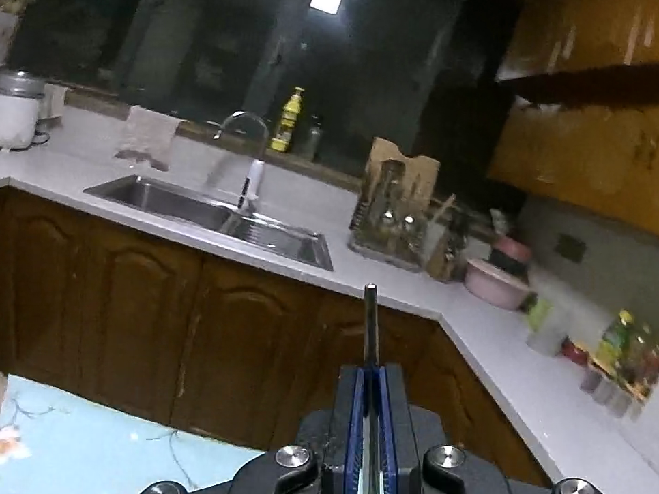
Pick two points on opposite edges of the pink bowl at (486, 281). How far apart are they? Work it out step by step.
Actual span ≈ 25.8 cm
Opposite edges: (467, 271), (523, 301)
Apparent span = √((523 - 467)² + (301 - 271)²) = 64 px
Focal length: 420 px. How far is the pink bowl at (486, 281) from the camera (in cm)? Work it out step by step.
Depth = focal length × actual span / apparent span = 420 × 25.8 / 64 = 169.3 cm
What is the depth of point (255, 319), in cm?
119.3
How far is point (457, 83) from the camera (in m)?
1.770
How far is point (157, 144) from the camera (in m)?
1.471
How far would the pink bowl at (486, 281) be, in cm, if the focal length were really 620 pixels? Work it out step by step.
Depth = focal length × actual span / apparent span = 620 × 25.8 / 64 = 249.9 cm
